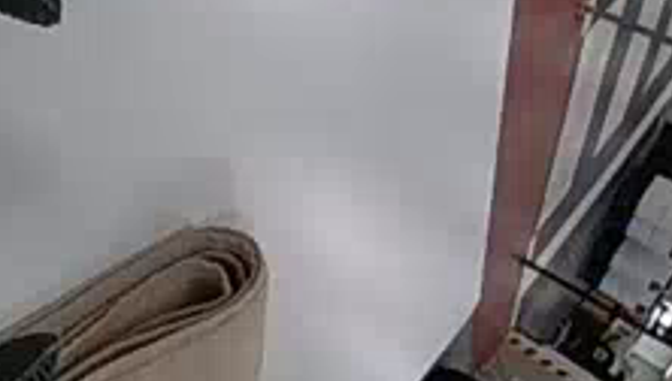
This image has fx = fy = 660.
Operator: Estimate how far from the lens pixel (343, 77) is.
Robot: about 386 mm
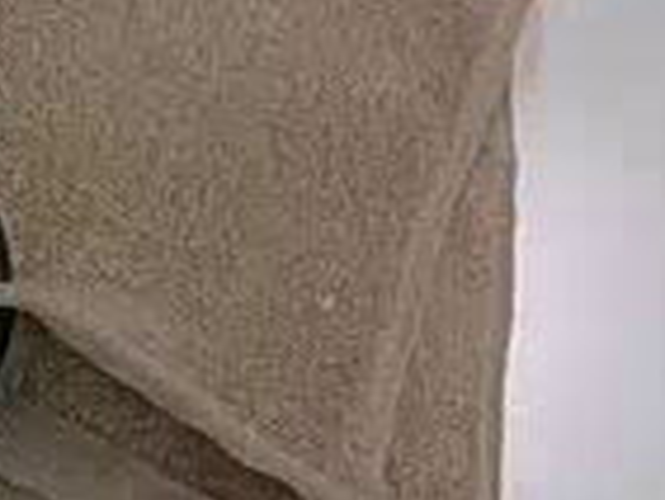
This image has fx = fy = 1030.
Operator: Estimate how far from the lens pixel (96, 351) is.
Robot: about 211 mm
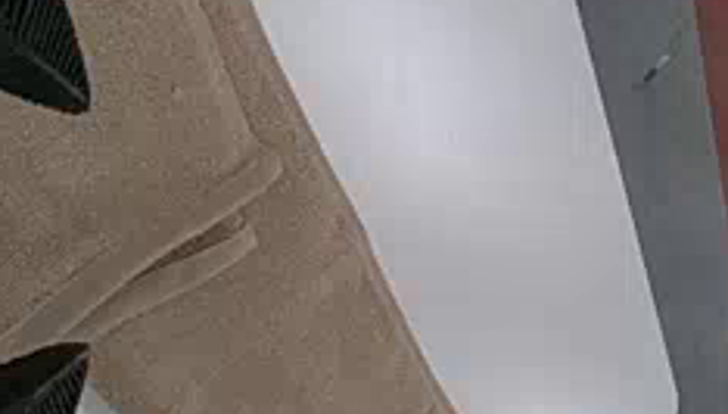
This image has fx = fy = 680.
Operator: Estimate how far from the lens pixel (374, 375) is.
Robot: about 422 mm
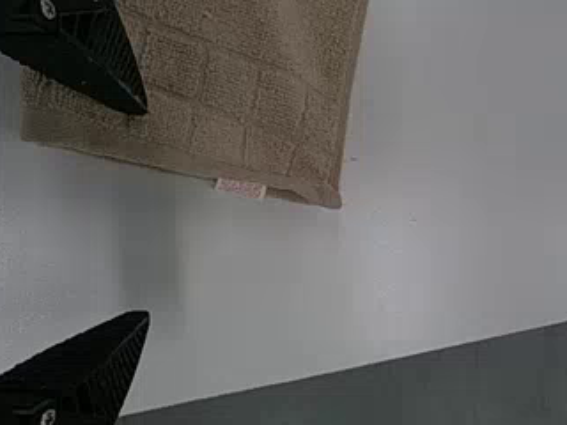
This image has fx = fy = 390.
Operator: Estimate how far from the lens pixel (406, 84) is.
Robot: about 253 mm
